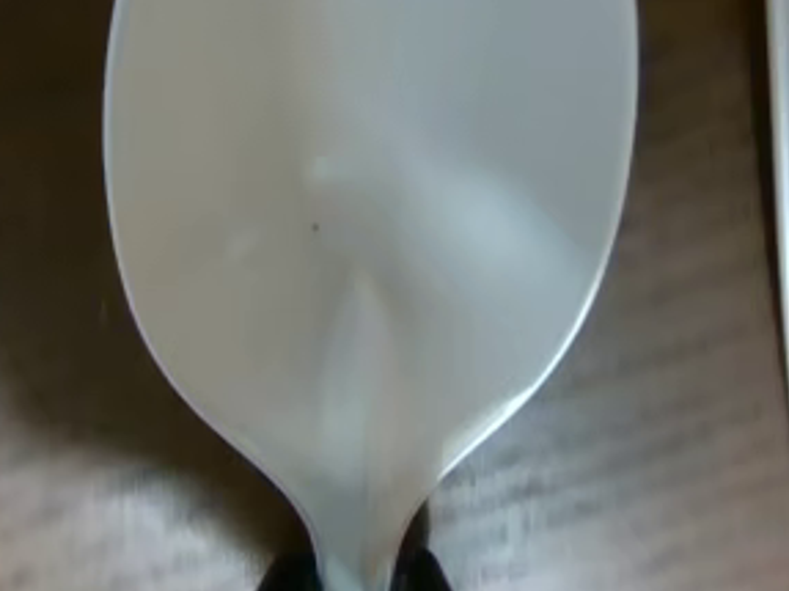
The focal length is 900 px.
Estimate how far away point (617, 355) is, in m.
0.084
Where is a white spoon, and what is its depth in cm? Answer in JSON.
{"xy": [369, 92], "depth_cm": 7.2}
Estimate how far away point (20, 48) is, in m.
0.070
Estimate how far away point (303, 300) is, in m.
0.080
